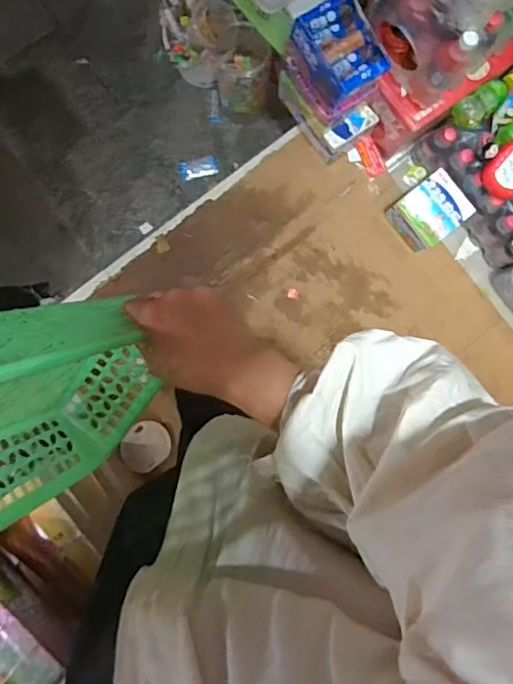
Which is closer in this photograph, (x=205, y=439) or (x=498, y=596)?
(x=498, y=596)

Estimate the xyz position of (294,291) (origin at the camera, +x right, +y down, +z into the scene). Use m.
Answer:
(0.092, -0.120, 1.214)

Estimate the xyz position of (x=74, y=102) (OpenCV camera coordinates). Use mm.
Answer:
(-455, -604, 1283)

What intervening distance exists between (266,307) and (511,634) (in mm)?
1088

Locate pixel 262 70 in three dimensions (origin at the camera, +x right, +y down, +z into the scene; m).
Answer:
(0.015, -0.661, 1.217)

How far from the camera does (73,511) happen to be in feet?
2.712

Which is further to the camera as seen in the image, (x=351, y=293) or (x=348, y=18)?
(x=351, y=293)

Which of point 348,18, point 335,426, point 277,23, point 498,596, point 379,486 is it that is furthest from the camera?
point 277,23

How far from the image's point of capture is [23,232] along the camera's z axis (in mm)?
1295

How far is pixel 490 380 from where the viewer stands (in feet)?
4.085

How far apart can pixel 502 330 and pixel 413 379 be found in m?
0.996

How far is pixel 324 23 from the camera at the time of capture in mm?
900

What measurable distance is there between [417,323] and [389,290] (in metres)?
0.102

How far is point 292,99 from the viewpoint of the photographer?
3.660 ft

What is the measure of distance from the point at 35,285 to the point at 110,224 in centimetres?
23.7

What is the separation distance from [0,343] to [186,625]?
20.1 cm

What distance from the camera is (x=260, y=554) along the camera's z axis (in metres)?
0.349

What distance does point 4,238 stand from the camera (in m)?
1.281

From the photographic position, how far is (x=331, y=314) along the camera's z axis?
1229 mm

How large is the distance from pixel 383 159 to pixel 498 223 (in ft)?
0.983

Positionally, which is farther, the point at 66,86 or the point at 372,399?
the point at 66,86

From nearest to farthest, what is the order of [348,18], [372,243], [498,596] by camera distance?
[498,596] < [348,18] < [372,243]

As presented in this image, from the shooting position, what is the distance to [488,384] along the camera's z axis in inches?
49.21
